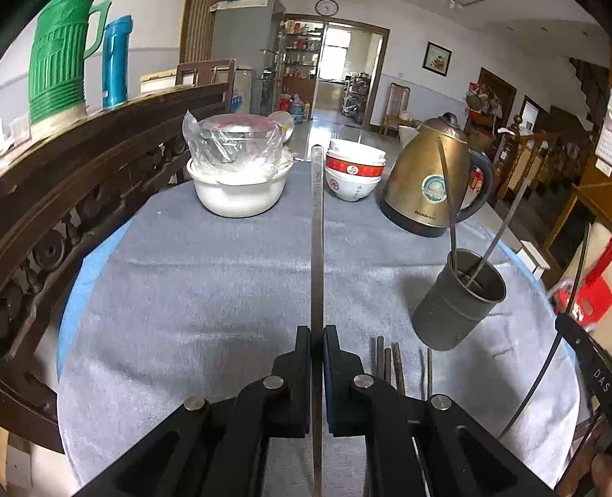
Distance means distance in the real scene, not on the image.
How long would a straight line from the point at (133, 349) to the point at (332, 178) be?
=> 16.6 in.
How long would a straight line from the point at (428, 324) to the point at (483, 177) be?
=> 13.7 in.
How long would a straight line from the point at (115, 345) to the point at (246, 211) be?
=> 10.9 in.
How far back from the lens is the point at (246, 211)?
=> 15.6 in.
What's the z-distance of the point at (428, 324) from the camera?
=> 9.9 in.
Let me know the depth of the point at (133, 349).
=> 8.1 in.
